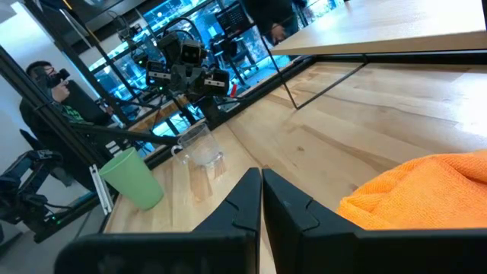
Operator: Which way must the cloth at (428,194) move to reach the green cup at (125,172), left or right?
A) left
B) right
Robot: A
Operator: The green cup at (125,172) is staying where it is; to get the cloth at (428,194) there, must it go farther from the camera or closer to it?
A) closer
B) farther
Robot: B
